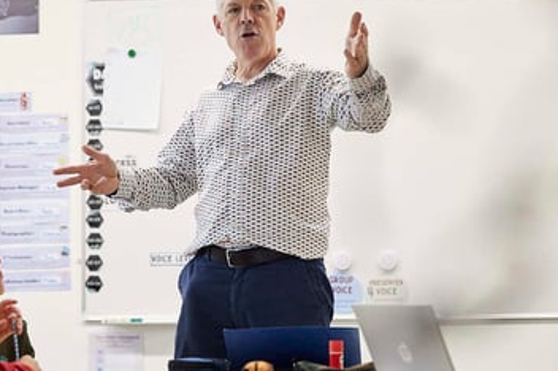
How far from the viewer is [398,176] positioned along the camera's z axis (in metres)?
4.56

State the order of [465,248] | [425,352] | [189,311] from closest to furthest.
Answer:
[465,248]
[425,352]
[189,311]

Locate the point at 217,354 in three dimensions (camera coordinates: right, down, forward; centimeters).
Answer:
(-15, 42, 310)

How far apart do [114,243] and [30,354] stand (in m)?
1.26

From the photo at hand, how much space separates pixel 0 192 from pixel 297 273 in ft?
6.35

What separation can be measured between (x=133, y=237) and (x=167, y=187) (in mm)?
1204

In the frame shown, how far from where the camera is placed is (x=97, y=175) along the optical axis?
3.18 meters

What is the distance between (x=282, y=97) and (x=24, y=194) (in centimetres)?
174

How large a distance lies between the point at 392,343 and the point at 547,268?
1895 mm

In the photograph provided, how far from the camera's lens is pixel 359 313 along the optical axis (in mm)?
2336

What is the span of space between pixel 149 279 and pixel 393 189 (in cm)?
96

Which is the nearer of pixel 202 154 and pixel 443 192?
pixel 202 154

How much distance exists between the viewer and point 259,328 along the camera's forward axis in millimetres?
2790

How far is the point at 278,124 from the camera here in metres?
3.23

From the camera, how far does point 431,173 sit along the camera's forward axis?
4530 mm

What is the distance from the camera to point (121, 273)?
4.56 m

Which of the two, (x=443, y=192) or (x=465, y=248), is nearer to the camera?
(x=465, y=248)

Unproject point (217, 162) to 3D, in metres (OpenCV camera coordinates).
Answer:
(-0.16, -0.06, 3.26)

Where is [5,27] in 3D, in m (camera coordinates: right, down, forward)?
(-1.05, -0.60, 4.73)

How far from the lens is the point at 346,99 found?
310 centimetres

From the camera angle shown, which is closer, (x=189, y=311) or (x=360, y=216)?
(x=189, y=311)

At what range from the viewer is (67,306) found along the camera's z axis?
4610mm

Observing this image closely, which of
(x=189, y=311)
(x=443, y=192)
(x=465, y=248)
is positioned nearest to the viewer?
(x=465, y=248)
